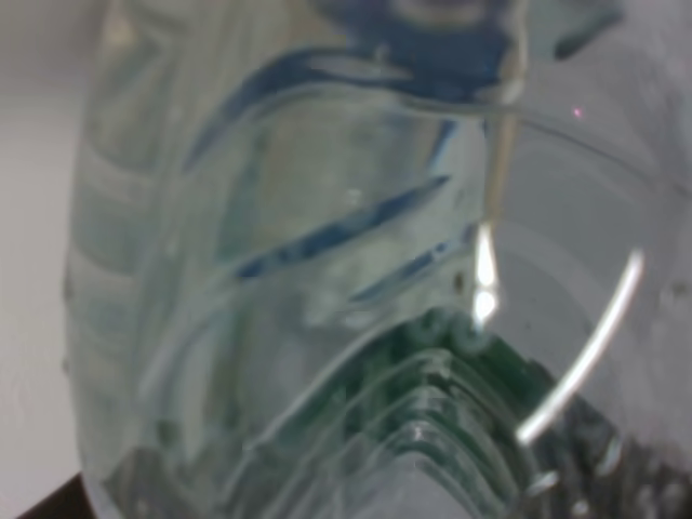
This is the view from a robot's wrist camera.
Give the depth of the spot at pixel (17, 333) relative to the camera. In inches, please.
10.9

